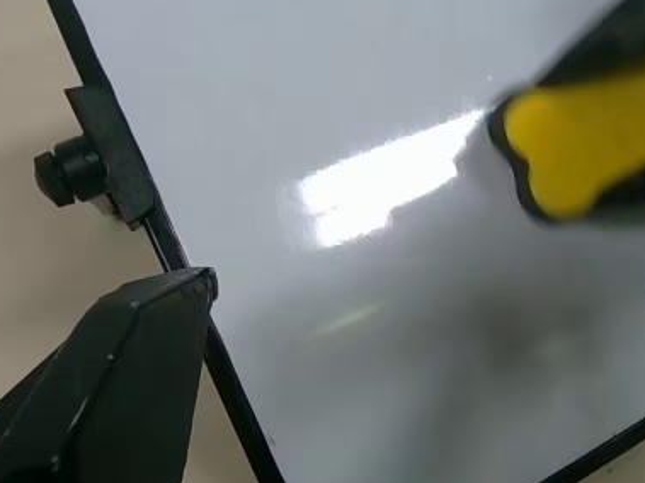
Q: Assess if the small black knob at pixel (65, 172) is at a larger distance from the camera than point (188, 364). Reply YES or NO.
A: YES
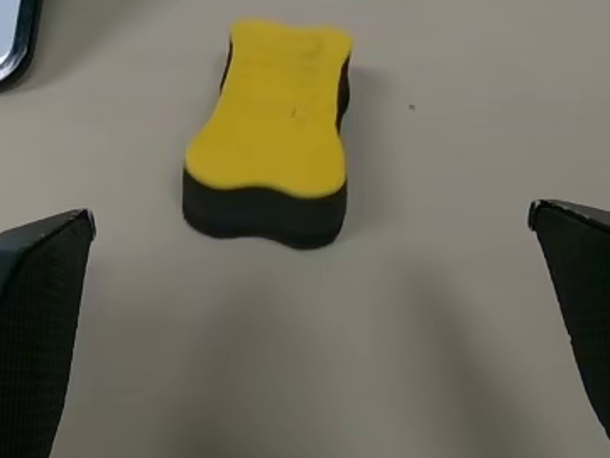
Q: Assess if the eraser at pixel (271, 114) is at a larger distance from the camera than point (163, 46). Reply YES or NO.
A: NO
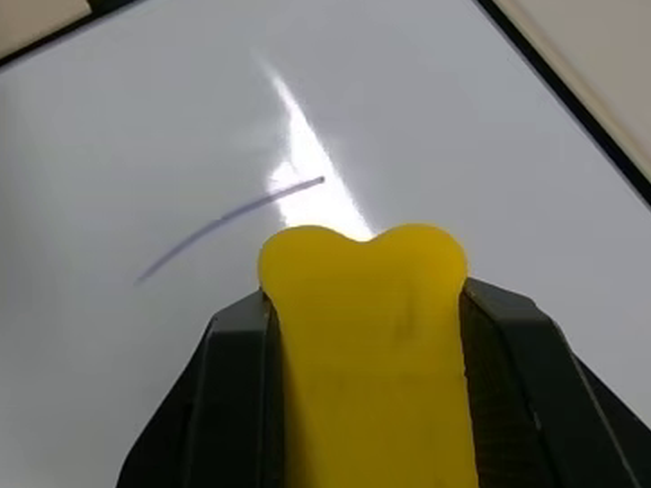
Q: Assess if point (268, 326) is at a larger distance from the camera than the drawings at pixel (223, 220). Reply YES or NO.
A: NO
